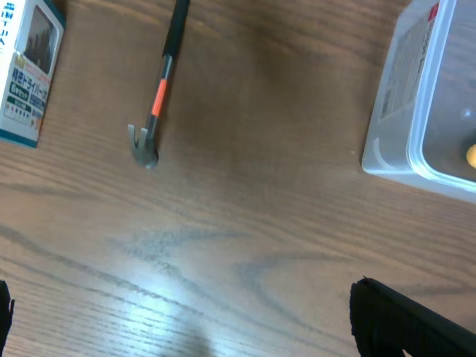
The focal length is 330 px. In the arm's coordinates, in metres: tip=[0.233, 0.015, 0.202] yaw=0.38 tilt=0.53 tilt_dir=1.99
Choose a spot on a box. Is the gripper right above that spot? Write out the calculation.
Box: pixel (29, 21)
Where the gripper would land: (193, 233)
Offset right in the picture ≈ -0.133 m
Offset up in the picture ≈ 0.173 m
Picture right, in the arm's axes = (cos(yaw), sin(yaw)) = (cos(0.38), sin(0.38)) = (0.929, 0.371)
Picture up, in the arm's axes = (-sin(yaw), cos(yaw)) = (-0.371, 0.929)
Move = offset right × picture right + offset up × picture up = -0.133 × (0.929, 0.371) + 0.173 × (-0.371, 0.929) = (-0.188, 0.111) m
New position = tip + move = (0.233, 0.015) + (-0.188, 0.111) = (0.045, 0.126) m
Distance to move = √((-0.188)² + 0.111²) = 0.218 m
Lined up (within 0.02 m)? 0.218 ≥ 0.02, so no
